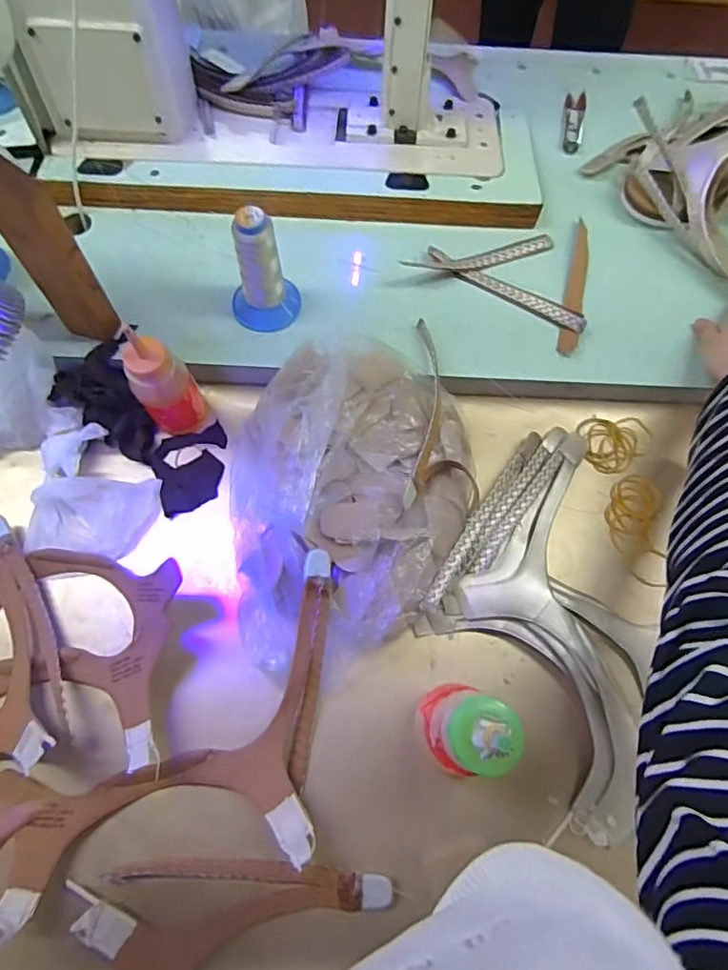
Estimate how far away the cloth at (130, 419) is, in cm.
52.4
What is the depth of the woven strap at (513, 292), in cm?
57.4
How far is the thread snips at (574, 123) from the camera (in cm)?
68.6
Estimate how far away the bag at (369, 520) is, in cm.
47.2
